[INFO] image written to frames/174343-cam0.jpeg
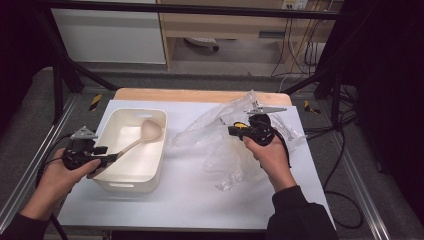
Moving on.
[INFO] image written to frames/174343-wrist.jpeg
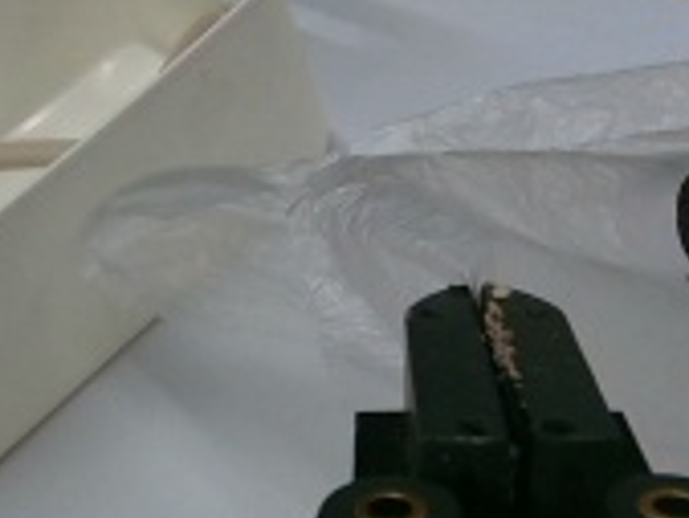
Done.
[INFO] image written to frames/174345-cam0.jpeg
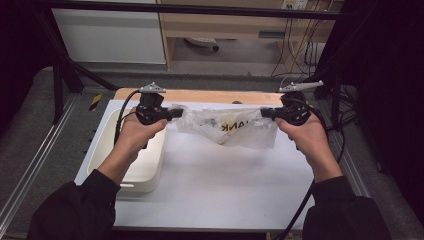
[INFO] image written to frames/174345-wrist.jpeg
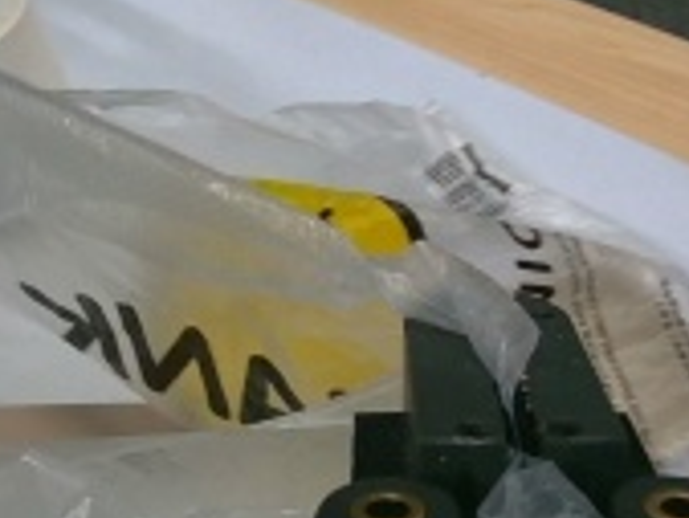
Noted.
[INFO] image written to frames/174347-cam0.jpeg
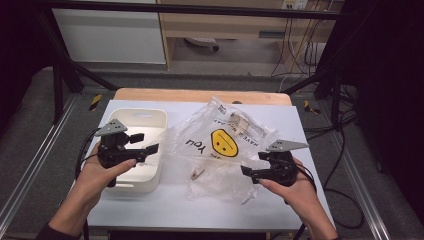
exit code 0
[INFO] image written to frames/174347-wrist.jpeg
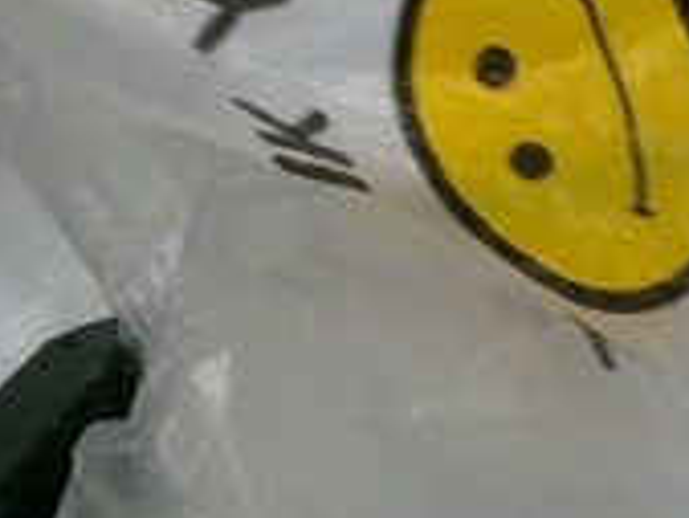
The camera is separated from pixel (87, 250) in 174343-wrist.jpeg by 0.31 m.
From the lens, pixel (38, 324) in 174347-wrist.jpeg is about 0.30 m away.
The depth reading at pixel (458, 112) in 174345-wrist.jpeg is 0.44 m.
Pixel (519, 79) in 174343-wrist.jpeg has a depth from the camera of 0.39 m.
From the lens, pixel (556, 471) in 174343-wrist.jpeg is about 0.08 m away.
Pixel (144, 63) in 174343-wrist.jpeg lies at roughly 0.49 m from the camera.
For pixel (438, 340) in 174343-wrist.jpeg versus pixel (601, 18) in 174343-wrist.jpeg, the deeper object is pixel (601, 18) in 174343-wrist.jpeg.
